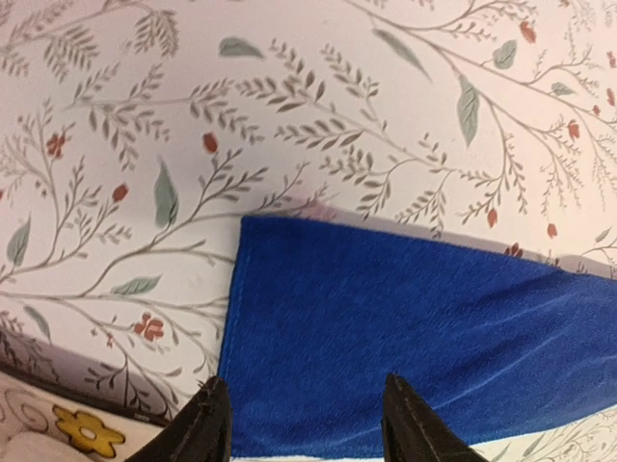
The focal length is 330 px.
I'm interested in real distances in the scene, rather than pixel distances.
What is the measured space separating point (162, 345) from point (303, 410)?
83mm

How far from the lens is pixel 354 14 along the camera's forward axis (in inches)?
5.69

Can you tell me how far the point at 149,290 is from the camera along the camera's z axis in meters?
0.147

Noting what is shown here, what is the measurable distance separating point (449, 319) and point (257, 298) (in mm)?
104

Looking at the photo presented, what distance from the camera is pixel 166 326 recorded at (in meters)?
0.150

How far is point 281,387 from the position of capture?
15.7 cm

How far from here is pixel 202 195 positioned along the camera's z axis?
14.6 centimetres

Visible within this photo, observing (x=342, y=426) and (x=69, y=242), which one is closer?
(x=69, y=242)

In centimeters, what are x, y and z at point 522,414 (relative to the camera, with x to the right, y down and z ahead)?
(16.7, 14.5, 18.6)

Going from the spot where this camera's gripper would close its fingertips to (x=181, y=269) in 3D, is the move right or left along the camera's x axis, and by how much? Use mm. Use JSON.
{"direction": "left", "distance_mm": 59}

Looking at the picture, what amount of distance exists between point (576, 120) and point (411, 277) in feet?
0.562

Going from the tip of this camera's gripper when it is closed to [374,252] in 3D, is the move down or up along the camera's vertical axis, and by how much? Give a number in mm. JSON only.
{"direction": "up", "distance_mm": 39}

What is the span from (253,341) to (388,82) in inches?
5.72

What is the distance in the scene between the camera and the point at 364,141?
15.2 centimetres

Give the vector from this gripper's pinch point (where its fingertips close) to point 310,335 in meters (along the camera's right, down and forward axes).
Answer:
(0.002, 0.002, 0.062)

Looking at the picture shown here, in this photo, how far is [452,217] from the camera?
163 millimetres

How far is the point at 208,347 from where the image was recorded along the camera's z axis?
0.506ft

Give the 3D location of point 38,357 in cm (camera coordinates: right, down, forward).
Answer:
(-16.1, 7.9, 14.2)

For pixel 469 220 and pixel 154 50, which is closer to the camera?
pixel 154 50

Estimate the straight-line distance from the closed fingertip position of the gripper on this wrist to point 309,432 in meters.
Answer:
0.096

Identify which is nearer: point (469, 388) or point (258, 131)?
point (258, 131)

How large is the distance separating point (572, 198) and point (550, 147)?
0.135ft

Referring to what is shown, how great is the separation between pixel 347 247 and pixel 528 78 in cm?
16.0

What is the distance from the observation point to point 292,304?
153 millimetres

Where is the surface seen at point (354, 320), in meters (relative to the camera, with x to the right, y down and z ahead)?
(0.024, 0.046, 0.157)
